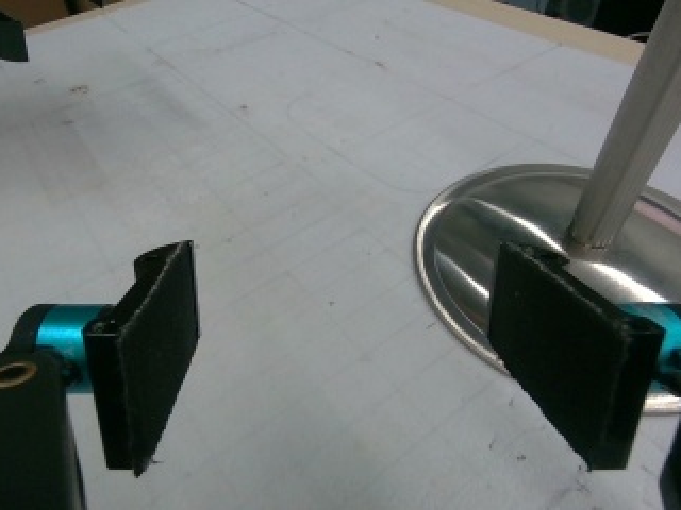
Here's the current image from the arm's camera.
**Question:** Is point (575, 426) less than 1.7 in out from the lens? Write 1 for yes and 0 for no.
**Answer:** 0

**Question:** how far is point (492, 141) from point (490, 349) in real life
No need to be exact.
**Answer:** 6 in

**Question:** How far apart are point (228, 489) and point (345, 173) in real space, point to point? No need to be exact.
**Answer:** 7 in

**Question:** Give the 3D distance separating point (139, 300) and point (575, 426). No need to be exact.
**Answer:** 3 in

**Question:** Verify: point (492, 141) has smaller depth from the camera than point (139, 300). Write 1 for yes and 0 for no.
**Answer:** 0

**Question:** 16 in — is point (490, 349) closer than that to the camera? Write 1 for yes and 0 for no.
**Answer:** 1

